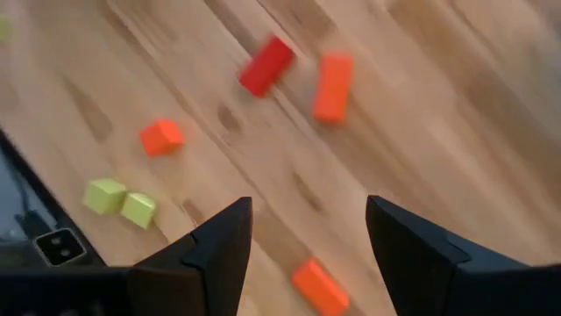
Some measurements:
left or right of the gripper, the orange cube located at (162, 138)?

Left

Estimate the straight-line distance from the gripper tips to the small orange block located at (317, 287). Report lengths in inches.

~9.0in

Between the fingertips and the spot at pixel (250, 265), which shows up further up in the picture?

The fingertips

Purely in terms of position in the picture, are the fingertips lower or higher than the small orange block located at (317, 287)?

Higher

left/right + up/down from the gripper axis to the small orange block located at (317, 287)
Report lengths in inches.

0.9in right, 7.1in down

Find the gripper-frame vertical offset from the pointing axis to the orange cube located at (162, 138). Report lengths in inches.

1.3in down

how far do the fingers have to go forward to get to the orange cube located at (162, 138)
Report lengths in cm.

~20.1cm

